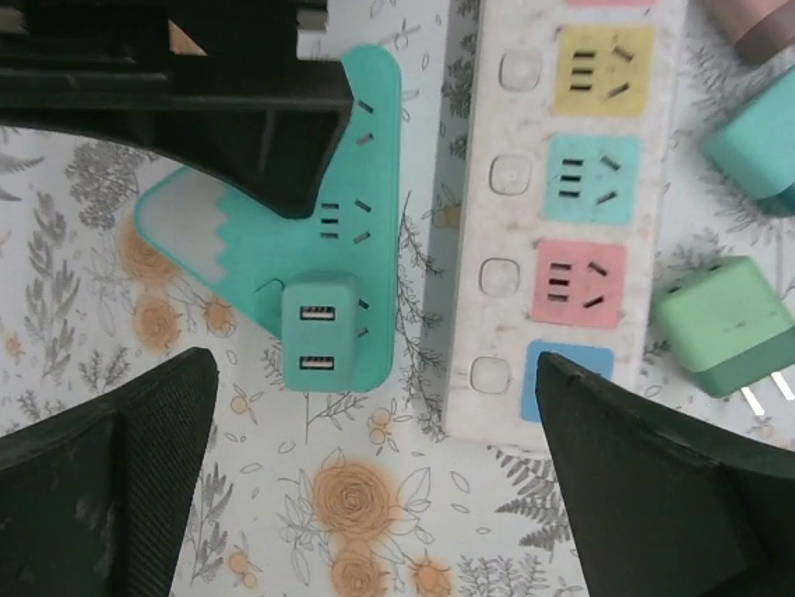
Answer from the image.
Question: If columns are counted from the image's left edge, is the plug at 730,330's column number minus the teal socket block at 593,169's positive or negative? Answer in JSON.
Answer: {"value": "positive"}

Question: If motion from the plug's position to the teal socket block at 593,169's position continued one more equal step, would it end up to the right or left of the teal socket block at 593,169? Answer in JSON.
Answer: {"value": "left"}

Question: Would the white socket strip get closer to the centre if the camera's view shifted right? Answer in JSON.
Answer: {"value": "yes"}

